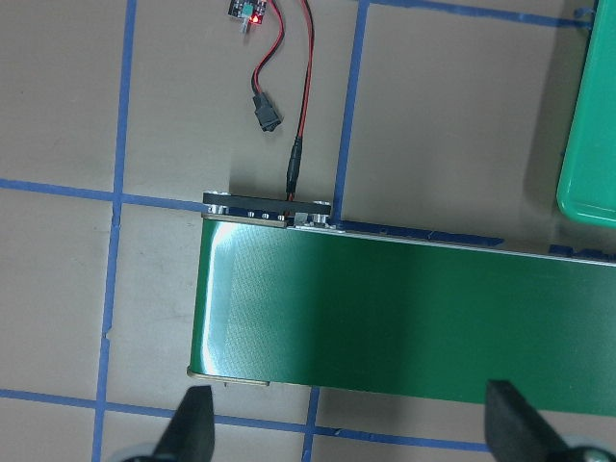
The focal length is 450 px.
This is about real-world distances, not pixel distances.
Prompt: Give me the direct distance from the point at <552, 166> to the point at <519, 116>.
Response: 6.5 centimetres

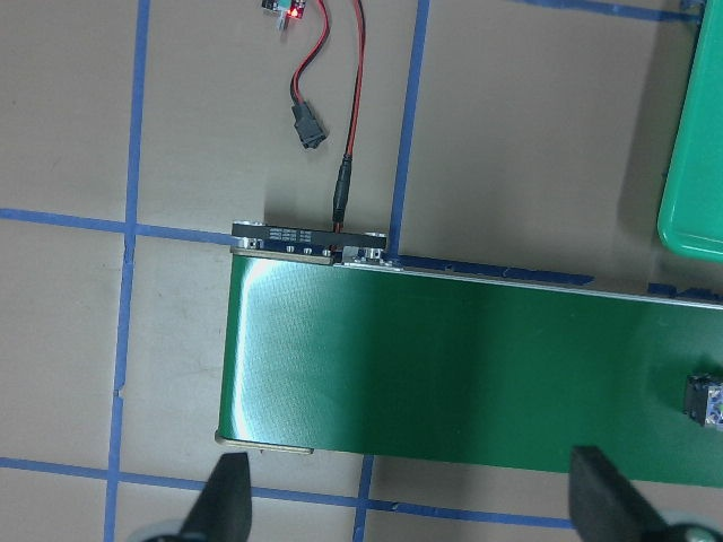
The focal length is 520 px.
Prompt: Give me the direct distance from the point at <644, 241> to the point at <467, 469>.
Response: 26.9 centimetres

